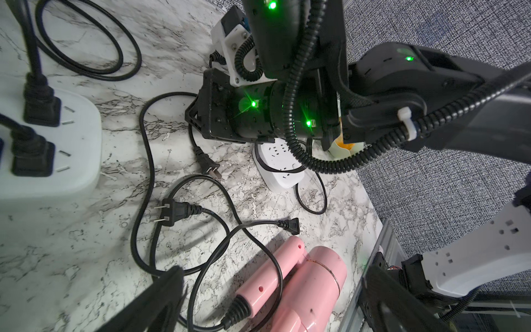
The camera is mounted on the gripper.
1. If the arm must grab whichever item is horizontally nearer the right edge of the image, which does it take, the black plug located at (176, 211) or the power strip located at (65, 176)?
the black plug
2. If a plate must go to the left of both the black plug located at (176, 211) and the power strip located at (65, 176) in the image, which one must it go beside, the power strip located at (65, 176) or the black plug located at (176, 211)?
the power strip
